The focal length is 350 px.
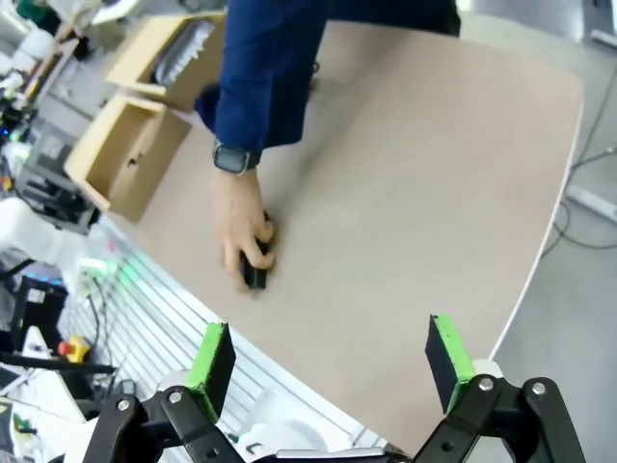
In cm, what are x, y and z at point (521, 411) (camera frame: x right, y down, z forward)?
(6.4, 5.2, 8.3)

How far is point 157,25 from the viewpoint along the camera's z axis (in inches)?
31.10

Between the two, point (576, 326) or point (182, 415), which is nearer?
point (182, 415)

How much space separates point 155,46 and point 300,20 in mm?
602

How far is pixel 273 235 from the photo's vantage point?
53.6cm

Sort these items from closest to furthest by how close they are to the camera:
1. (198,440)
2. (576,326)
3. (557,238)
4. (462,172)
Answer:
(198,440), (462,172), (576,326), (557,238)

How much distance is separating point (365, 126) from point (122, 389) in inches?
31.31

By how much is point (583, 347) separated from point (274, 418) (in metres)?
1.128

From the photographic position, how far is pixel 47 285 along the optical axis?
1.925 meters

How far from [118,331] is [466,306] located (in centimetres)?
86.0

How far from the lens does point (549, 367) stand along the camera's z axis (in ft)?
3.264

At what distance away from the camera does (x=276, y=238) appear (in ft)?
1.747

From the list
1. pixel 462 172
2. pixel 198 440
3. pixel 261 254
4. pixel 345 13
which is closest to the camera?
pixel 198 440

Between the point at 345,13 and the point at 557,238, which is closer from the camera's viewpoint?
the point at 345,13

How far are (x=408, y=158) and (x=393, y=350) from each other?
263mm

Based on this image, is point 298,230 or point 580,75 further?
point 580,75

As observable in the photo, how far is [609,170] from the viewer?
1012 millimetres

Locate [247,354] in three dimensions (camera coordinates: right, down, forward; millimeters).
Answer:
(-120, 225, 652)

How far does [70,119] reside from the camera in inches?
117.85

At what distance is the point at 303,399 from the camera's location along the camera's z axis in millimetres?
573

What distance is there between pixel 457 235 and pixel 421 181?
0.297ft

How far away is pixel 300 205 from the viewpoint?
1.739 ft

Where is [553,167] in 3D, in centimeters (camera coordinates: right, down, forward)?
(33.0, -9.6, 38.6)
